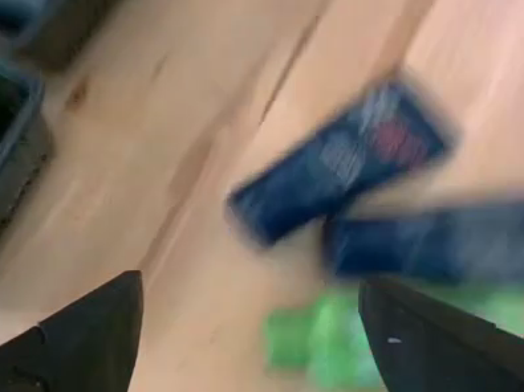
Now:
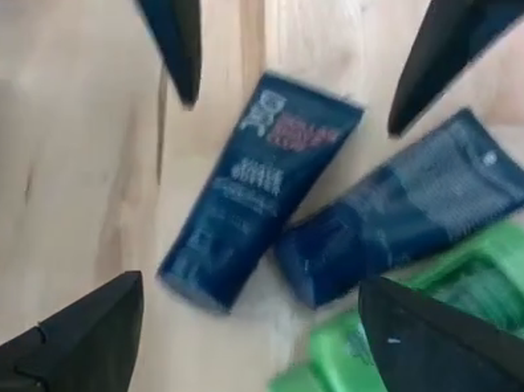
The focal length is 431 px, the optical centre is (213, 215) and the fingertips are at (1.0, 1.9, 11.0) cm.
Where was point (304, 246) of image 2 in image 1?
[350, 227]
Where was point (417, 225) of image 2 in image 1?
[445, 256]
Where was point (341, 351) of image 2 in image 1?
[336, 318]
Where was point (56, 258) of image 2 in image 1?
[153, 141]
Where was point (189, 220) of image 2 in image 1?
[268, 169]
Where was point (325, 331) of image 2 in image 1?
[334, 296]
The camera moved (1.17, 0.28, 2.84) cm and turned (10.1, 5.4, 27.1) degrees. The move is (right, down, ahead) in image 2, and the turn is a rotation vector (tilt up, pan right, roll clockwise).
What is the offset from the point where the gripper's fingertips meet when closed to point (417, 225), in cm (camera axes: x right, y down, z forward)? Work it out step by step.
Match in image 1: (445, 256)
Lens distortion: small
With the camera's turn undone = (445, 256) rotated by (-10.1, -5.4, -27.1) degrees = (409, 229)
Parallax in x = 409 − 417 = -8 px, too small to triangulate
Depth ≈ 14.2 cm
Right of the camera = (x − centre x) × depth ÷ focal length = (417 − 213) × 14.2 ÷ 431 = 6.7 cm
Down from the camera = (y − centre y) × depth ÷ focal length = (225 − 215) × 14.2 ÷ 431 = 0.3 cm
From the fingertips = (right, down, depth) − fingertips = (6.7, 0.3, 14.2) − (1.0, 1.9, 11.0) = (5.7, -1.6, 3.2) cm
Is that point where the fingertips would close? no
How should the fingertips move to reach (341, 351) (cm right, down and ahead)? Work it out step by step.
Match in image 1: (336, 318)
Lens distortion: small, but the shift is too small to rely on once the turn is undone
Depth ≈ 12.8 cm
Right of the camera = (x − centre x) × depth ÷ focal length = (341 − 213) × 12.8 ÷ 431 = 3.8 cm
Down from the camera = (y − centre y) × depth ÷ focal length = (351 − 215) × 12.8 ÷ 431 = 4.0 cm
From the fingertips = (right, down, depth) − fingertips = (3.8, 4.0, 12.8) − (1.0, 1.9, 11.0) = (2.8, 2.1, 1.8) cm
Is that point where the fingertips would close? no
